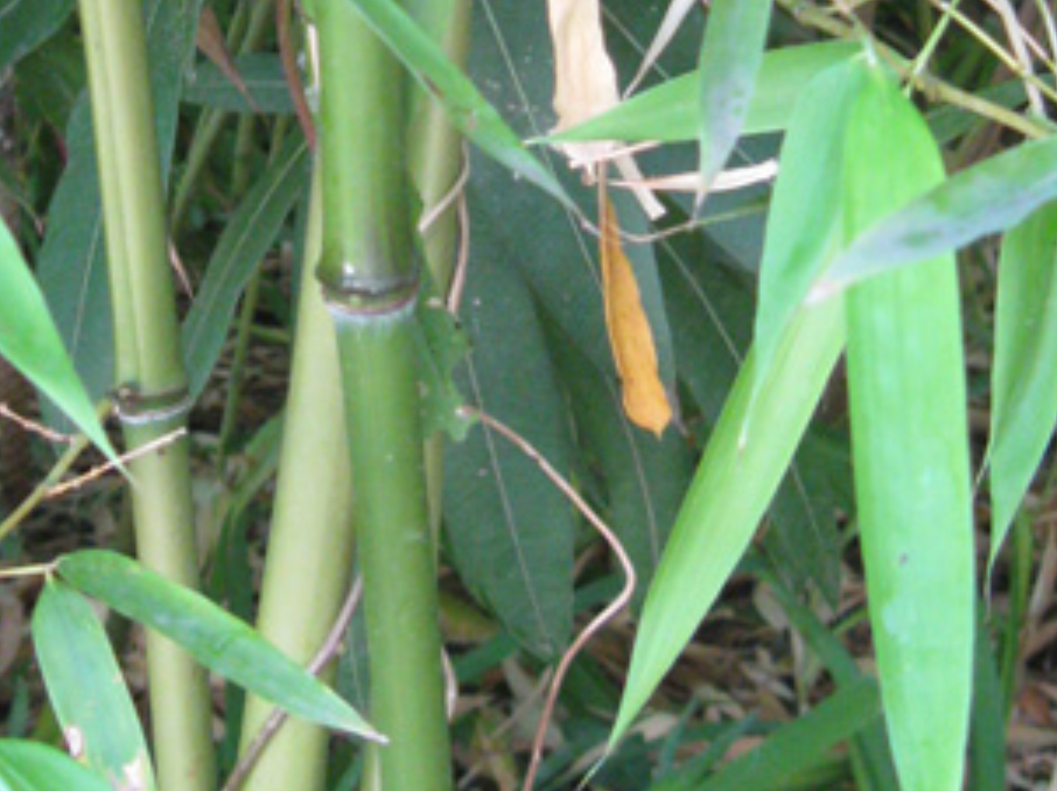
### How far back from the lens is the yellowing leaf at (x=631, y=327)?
81.9 cm

